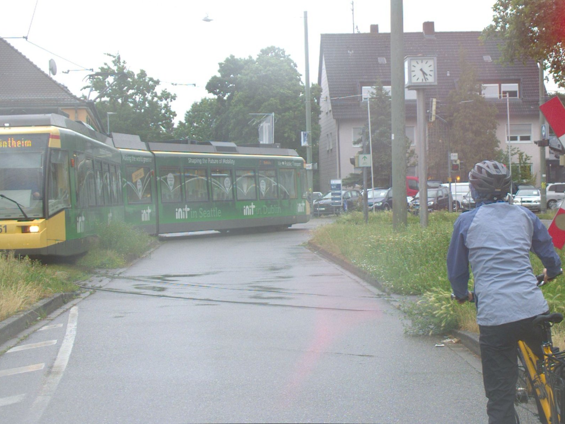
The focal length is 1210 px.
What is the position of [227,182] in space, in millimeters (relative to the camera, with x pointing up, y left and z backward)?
(1046, 2000, -43635)

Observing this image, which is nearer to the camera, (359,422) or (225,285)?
(359,422)

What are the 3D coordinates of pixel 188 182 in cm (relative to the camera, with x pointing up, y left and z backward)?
(101, 323, -4130)

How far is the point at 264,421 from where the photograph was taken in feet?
26.4

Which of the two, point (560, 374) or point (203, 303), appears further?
point (203, 303)

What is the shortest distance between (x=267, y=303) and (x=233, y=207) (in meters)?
27.9

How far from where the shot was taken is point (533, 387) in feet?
21.6

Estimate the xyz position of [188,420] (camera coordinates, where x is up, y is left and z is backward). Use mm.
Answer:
(-1371, 622, -8002)

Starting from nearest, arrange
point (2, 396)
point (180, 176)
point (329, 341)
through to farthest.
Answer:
point (2, 396), point (329, 341), point (180, 176)

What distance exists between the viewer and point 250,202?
4483cm

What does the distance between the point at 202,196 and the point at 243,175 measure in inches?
116

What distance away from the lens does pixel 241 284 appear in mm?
19679

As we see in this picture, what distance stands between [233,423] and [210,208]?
34.8m

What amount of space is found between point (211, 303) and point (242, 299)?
737 millimetres

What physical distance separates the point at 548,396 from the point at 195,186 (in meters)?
35.8

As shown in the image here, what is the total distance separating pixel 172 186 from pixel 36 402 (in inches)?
1251

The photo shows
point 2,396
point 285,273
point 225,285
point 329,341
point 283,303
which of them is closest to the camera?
point 2,396

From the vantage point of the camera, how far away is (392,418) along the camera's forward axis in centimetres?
807

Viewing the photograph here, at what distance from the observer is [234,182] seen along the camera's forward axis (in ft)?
144

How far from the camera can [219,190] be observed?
141ft

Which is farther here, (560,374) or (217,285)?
(217,285)

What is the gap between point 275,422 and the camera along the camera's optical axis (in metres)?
7.99

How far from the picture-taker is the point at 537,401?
21.4 ft
